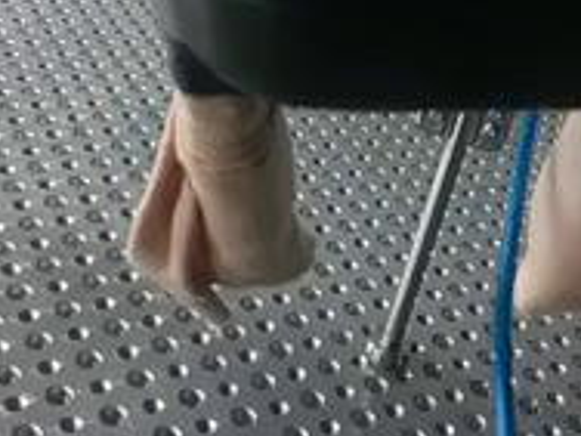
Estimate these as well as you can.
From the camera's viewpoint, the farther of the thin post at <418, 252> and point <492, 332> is point <492, 332>.
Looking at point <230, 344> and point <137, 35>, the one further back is point <137, 35>.
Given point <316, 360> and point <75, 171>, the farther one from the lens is point <75, 171>.
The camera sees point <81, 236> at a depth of 40.8 cm.
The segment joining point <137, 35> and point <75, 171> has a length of 16.4 cm.
